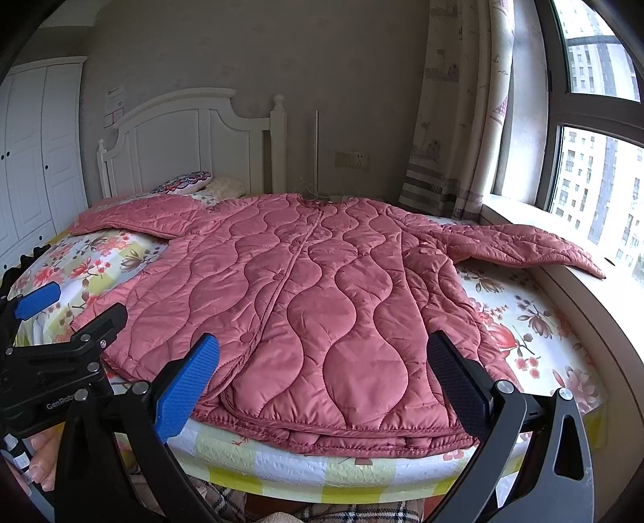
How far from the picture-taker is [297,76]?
1036 millimetres

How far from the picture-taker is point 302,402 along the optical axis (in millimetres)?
142

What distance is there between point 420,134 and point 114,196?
2.093 meters

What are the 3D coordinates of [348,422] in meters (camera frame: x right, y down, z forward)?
(0.018, 0.098, 0.133)

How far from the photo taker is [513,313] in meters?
0.268

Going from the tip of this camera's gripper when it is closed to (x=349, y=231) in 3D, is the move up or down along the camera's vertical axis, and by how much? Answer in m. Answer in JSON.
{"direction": "up", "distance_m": 0.092}

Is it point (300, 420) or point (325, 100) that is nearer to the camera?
point (300, 420)

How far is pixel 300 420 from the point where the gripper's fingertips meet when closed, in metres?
0.064

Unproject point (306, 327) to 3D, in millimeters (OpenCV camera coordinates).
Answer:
(-11, 48, 192)

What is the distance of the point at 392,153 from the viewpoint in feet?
3.959

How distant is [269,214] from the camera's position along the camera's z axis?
18.45 inches

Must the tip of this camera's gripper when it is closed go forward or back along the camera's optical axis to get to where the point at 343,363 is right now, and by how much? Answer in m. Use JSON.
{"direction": "forward", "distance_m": 0.035}

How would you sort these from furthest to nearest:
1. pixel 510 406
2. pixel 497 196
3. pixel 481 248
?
pixel 497 196 → pixel 481 248 → pixel 510 406

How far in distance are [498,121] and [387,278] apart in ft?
1.919

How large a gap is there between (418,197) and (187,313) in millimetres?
1028

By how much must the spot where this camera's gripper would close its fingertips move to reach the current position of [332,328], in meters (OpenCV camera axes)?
(0.009, 0.013, 0.065)

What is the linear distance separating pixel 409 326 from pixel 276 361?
0.113 m

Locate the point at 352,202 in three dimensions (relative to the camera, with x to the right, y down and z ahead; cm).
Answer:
(7.3, -14.2, 53.5)

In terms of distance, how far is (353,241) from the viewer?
13.82 inches

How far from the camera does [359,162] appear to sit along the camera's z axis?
125.1cm

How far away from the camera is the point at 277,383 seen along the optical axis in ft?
0.492

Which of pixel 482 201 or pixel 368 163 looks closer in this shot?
pixel 482 201

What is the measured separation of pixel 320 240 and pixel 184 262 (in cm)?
19.1

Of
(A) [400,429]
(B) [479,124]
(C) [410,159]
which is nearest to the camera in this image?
(A) [400,429]

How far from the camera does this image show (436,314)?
21.3cm

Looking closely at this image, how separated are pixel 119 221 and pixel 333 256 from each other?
451 mm
